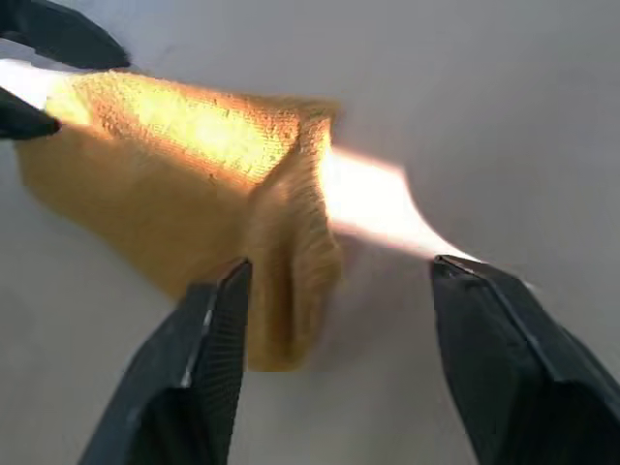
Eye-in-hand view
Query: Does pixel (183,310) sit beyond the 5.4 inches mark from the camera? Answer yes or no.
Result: no
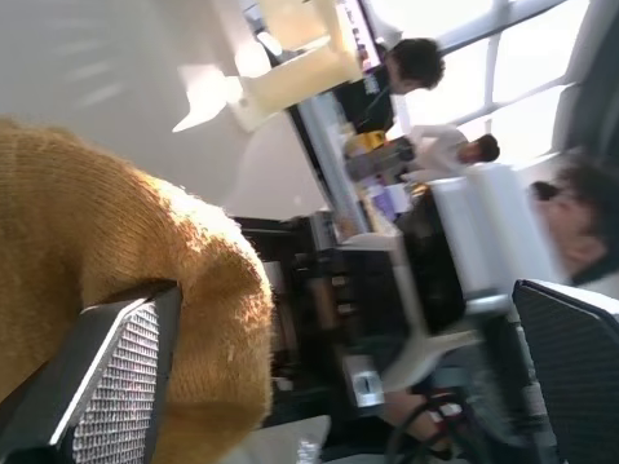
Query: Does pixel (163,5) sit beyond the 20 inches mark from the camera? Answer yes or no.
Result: no
